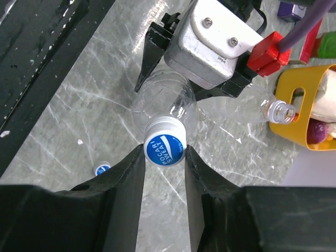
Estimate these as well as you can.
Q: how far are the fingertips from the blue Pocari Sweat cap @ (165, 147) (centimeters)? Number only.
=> 1.4
